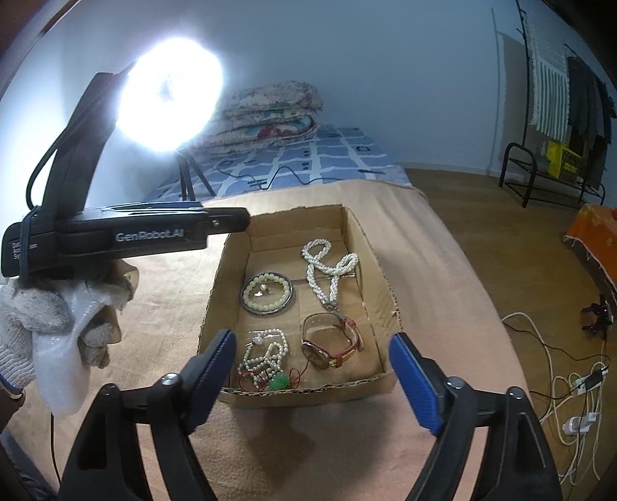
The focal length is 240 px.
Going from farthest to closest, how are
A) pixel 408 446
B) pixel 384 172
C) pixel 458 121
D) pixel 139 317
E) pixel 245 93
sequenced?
pixel 458 121
pixel 245 93
pixel 384 172
pixel 139 317
pixel 408 446

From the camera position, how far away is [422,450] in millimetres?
148

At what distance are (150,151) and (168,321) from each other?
0.968 m

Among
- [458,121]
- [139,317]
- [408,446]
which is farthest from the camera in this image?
[458,121]

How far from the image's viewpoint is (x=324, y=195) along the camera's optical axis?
50.8 centimetres

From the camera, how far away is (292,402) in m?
0.177

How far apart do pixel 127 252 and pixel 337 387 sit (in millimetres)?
150

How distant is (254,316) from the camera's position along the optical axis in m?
0.280

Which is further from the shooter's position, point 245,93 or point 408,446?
point 245,93

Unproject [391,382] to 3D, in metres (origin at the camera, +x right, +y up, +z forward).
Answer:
(0.066, -0.093, 0.169)

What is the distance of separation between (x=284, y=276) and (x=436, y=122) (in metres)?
1.695

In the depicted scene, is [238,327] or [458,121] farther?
[458,121]

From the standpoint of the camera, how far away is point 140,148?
2.428 feet

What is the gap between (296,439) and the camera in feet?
0.567

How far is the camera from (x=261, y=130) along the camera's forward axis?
0.968 meters

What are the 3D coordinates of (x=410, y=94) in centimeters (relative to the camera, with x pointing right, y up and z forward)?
(66.4, 115.5, 115.9)

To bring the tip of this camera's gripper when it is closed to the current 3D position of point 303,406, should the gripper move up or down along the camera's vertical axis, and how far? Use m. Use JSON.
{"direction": "down", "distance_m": 0.094}

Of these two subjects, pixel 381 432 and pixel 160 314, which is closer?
pixel 381 432

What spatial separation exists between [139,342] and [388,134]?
170.9 centimetres

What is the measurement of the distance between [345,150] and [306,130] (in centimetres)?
25.9

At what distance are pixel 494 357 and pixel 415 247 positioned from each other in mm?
209

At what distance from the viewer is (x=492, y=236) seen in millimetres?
880

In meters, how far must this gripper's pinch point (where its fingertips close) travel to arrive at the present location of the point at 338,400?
0.101

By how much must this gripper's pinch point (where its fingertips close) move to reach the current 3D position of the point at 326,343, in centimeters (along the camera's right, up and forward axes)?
(1.6, -4.2, 10.9)

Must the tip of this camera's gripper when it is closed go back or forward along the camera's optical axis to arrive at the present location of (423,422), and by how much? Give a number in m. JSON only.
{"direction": "back", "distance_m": 0.063}

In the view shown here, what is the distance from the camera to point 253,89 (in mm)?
857

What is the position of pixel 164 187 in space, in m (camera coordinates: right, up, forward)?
(-0.636, 0.353, 0.855)
